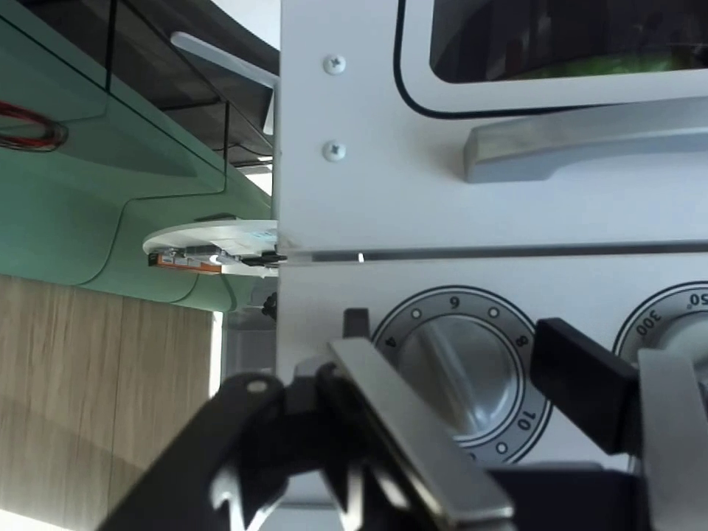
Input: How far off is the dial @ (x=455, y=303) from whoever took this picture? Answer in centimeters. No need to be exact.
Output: around 17cm
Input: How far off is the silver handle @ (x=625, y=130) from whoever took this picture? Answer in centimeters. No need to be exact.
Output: around 15cm
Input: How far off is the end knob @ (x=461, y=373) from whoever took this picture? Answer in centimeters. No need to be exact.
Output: around 16cm
